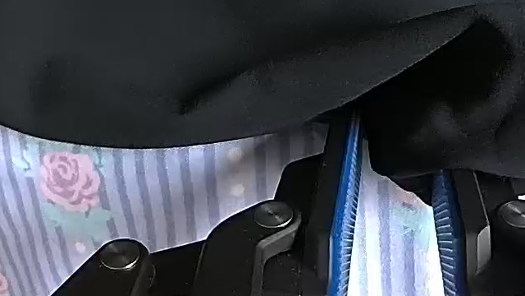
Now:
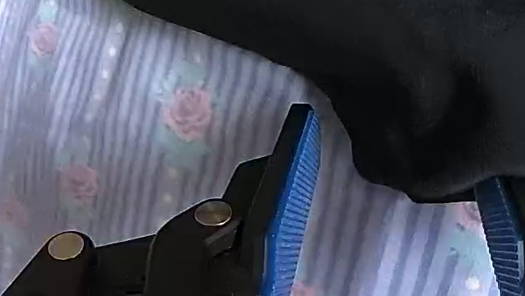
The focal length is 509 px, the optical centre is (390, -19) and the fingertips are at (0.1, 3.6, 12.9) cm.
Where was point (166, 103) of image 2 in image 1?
[38, 176]
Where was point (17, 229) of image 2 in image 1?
out of view
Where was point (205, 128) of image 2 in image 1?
[97, 194]
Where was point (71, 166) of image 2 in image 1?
out of view
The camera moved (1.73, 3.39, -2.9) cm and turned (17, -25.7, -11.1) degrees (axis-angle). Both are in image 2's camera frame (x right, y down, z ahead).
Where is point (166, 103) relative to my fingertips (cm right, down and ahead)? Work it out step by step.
In image 1: (38, 176)
Lens distortion: noticeable, but triangulation still works here
Without the rotation = (38, 176) rotated by (-17, 25.7, 11.1) degrees = (244, 264)
Parallax in y = 264 - 103 = 161 px
Pixels from centre = 264 - (-19) = 283 px
Depth = (focal length * move down - pixels from centre * move ahead) / parallax = (509 * 3.39 - 283 * (-2.9)) / 161 = (1725.51 - (-820.7)) / 161 = 2546.21 / 161 = 15.8 cm
Right of the camera ~ -7.6 cm
Down from the camera ~ 4.1 cm
Offset = (right, down, depth) - fingertips = (-7.6, 4.1, 15.8) - (0.1, 3.6, 12.9) = (-7.7, 0.5, 2.9) cm
Between the fingers? no
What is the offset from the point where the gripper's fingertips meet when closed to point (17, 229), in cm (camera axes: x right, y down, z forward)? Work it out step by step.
In image 1: out of view, so can't triangulate
Estimated depth ~ 16.3 cm
Right of the camera ~ -16.9 cm
Down from the camera ~ 11.2 cm
Offset = (right, down, depth) - fingertips = (-16.9, 11.2, 16.3) - (0.1, 3.6, 12.9) = (-17.0, 7.6, 3.4) cm
Between the fingers? no
